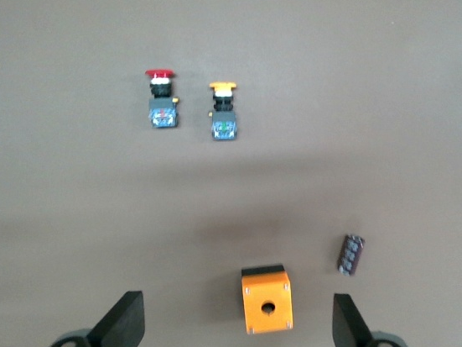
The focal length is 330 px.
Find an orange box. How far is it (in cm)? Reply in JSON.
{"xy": [267, 299], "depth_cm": 49.1}
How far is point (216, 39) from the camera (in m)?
0.468
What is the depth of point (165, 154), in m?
0.493
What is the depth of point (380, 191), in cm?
54.0
